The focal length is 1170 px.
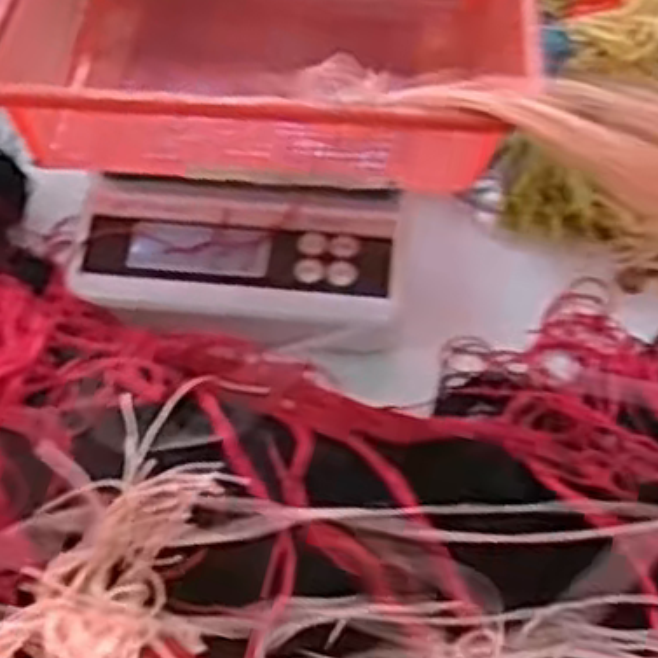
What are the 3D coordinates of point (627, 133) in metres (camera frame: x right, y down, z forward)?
(0.120, -0.079, 0.472)

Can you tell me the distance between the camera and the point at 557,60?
567 mm

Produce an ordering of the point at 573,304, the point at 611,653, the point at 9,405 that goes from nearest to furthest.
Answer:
the point at 611,653
the point at 9,405
the point at 573,304

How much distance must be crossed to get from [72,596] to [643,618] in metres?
0.202

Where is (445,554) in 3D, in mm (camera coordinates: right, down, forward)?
(42, 81, 426)

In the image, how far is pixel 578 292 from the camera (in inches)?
22.08

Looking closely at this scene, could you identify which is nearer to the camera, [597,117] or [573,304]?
[597,117]

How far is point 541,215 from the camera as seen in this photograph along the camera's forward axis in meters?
0.581

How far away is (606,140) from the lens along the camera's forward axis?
0.470m

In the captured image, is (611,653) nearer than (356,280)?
Yes

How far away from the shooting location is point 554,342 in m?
0.539

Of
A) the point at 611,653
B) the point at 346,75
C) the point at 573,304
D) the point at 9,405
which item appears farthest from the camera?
the point at 573,304

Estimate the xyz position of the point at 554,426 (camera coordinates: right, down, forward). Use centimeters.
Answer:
(9.4, 4.1, 49.6)

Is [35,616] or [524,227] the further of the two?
[524,227]

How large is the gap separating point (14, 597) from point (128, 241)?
183 millimetres

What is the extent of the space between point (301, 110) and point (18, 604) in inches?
8.91

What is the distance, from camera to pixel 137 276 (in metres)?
0.533

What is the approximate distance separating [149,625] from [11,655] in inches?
1.89

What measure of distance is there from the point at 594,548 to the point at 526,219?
209 mm

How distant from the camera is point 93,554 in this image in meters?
0.430

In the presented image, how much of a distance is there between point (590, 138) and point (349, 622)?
0.701 ft

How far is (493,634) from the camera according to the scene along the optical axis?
1.358 ft

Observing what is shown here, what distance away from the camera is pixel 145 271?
0.536 metres
